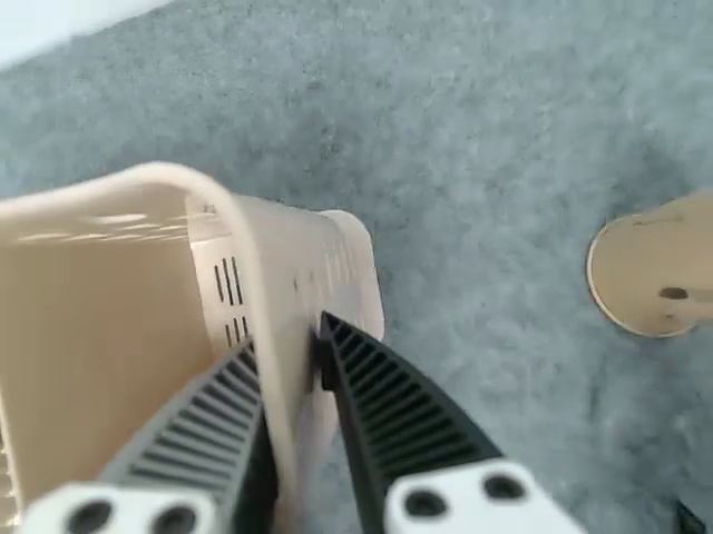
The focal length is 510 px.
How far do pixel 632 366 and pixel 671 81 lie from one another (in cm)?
16.3

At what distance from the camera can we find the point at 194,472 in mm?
83

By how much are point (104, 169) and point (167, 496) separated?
256mm

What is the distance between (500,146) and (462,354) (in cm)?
11.6

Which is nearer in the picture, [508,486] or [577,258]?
[508,486]

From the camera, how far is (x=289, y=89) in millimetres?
286

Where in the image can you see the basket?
[123, 334]

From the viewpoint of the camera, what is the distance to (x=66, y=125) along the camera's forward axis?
0.955 ft

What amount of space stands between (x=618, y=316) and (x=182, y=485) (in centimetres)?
25.5

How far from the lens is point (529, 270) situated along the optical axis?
0.874 ft

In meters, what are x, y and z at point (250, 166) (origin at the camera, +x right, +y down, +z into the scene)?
(-0.053, -0.053, 0.280)

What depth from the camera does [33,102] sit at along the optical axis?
0.291 m

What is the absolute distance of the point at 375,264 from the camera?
266 millimetres

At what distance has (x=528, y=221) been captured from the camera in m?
0.270

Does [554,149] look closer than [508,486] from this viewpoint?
No

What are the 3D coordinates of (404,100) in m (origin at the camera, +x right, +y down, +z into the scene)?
(0.033, -0.090, 0.282)

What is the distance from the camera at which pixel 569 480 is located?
258mm
